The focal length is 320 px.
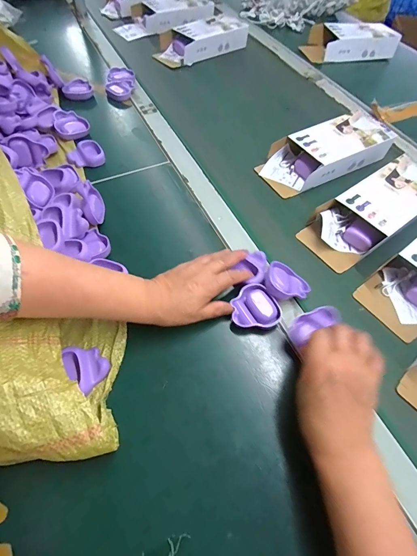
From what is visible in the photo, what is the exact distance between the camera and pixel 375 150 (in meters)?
0.569

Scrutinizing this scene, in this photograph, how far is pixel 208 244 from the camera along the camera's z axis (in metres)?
0.495

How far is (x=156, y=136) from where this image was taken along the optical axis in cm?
62.6

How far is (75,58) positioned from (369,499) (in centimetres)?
115.2

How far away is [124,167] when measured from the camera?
57.9 cm

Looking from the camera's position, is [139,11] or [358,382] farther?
[139,11]

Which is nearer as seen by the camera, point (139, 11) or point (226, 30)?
point (226, 30)

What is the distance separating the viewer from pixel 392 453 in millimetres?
488

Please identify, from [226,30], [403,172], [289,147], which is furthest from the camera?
[226,30]

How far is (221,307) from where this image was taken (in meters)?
0.405

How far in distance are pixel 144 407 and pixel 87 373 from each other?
0.254ft

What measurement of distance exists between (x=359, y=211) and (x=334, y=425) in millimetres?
312

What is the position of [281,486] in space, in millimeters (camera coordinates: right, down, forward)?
(74, 211, 321)

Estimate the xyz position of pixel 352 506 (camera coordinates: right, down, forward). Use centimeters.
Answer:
(12.0, 19.0, 26.3)

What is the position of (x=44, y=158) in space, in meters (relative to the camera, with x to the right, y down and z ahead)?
(-0.287, -0.210, 0.555)

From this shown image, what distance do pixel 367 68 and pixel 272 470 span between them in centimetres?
99.0

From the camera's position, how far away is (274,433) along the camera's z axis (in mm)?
349

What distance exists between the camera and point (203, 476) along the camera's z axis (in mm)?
330

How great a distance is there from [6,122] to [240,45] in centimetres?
62.1

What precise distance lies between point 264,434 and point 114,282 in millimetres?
234

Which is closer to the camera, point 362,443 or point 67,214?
point 362,443

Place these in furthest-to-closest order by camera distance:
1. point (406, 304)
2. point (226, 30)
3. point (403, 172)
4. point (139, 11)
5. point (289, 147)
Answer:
point (139, 11) > point (226, 30) > point (289, 147) > point (403, 172) > point (406, 304)

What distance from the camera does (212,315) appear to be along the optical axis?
0.399m
